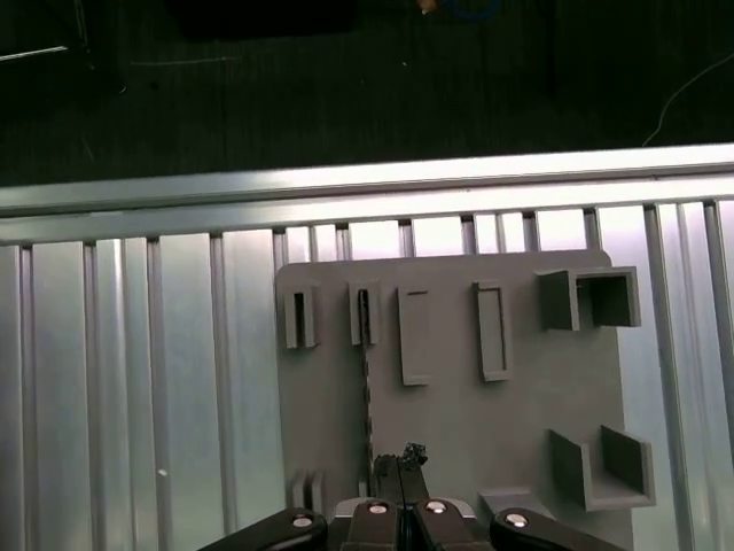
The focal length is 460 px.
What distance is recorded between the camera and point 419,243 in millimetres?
286

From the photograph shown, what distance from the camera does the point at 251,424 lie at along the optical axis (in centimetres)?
27.6

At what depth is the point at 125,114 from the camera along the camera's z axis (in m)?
1.096

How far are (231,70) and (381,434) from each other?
108.8cm

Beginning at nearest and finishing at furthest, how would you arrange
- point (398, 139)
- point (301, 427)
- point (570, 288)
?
point (570, 288) → point (301, 427) → point (398, 139)

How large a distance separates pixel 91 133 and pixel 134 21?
11.83 inches

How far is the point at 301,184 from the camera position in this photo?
11.26 inches

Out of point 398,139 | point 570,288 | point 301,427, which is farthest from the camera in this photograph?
point 398,139

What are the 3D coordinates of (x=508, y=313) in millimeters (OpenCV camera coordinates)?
(84, 19, 266)

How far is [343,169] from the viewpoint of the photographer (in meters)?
0.287

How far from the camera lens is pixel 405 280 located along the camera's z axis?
277 mm

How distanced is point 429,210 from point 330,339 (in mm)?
101

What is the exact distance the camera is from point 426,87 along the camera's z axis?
3.671 ft

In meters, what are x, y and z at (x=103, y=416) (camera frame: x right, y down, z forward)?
(-0.160, 0.082, 0.275)

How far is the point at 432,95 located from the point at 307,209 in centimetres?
95.0

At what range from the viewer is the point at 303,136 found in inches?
43.23

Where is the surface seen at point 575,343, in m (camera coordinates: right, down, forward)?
(0.129, 0.038, 0.278)

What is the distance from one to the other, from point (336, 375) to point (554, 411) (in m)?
0.134

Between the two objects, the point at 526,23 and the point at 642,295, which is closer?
the point at 642,295

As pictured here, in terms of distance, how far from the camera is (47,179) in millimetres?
1086

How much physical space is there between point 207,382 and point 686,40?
1.427 meters

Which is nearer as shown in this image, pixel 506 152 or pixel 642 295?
pixel 642 295

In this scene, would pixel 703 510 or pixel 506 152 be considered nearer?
pixel 703 510
